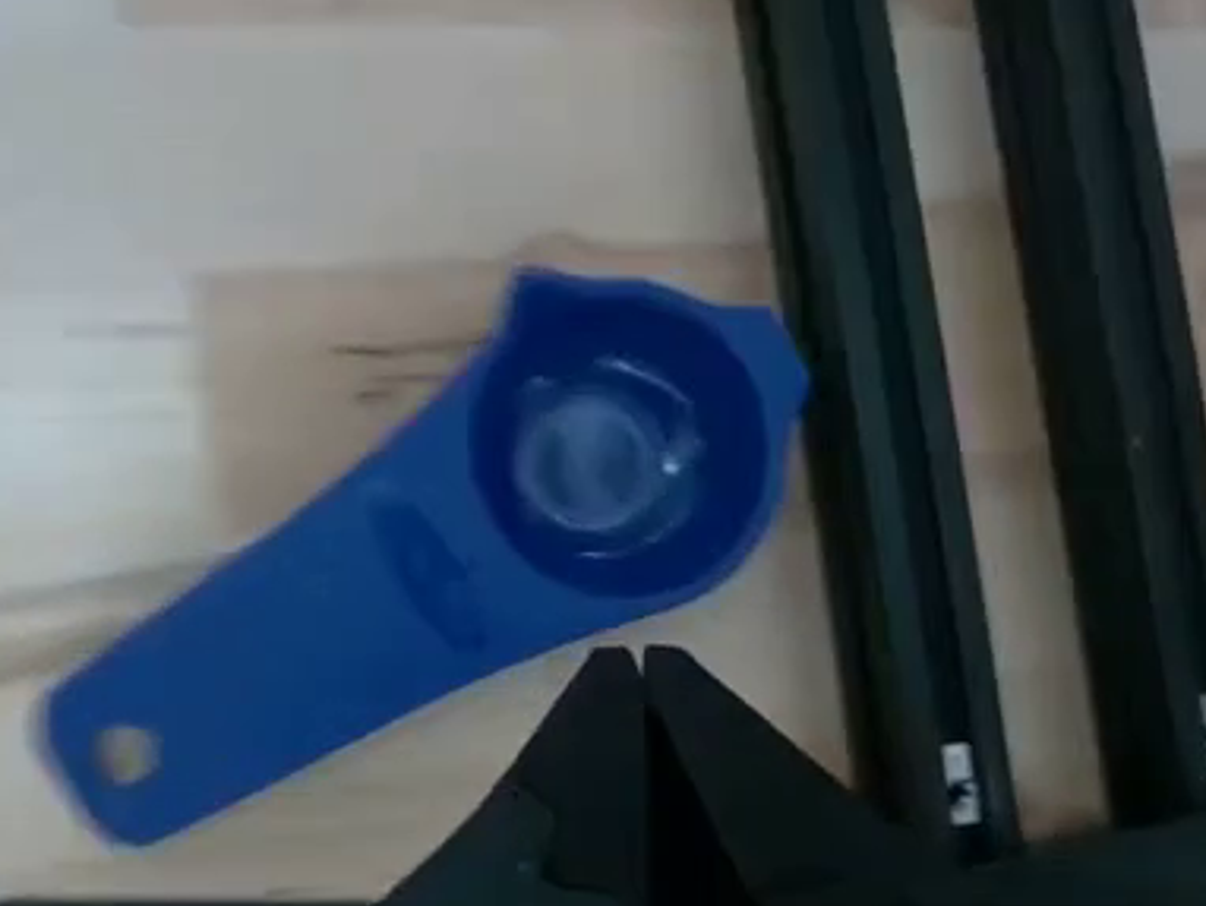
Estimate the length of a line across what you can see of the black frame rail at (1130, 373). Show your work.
True size ≈ 2.9 cm
Opposite edges: (1043, 388), (1195, 362)
Size in pixels = √((1195 − 1043)² + (388 − 362)²) = 154 px
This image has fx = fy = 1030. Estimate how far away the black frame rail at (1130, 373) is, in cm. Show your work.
Depth = focal length × true size ÷ size in pixels = 1030 × 2.9 ÷ 154 = 19.4 cm
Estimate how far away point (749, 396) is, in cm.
16.9
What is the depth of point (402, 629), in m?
0.157
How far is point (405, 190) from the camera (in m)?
0.182
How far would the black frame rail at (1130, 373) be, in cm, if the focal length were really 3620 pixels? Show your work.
Depth = focal length × true size ÷ size in pixels = 3620 × 2.9 ÷ 154 = 68.2 cm
